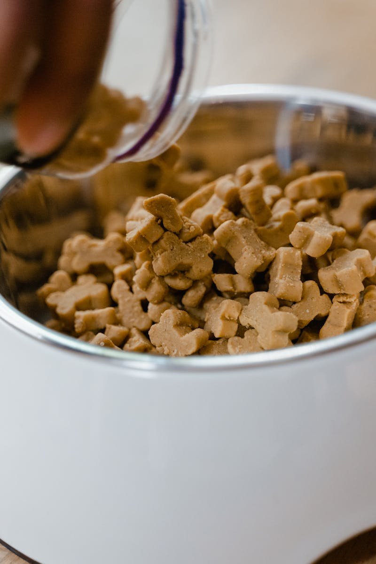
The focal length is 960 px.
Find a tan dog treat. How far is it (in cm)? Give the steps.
Pixel: (92, 253)
Edge pixels: (58, 259), (125, 247)
Size in pixels = √((125 − 58)² + (259 − 247)²) = 68 px
Physical size ≈ 2.1 cm
Depth = focal length × physical size ÷ size in pixels = 960 × 2.1 ÷ 68 = 29.6 cm
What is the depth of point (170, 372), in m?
0.222
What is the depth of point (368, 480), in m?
0.234
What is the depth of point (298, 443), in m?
0.224
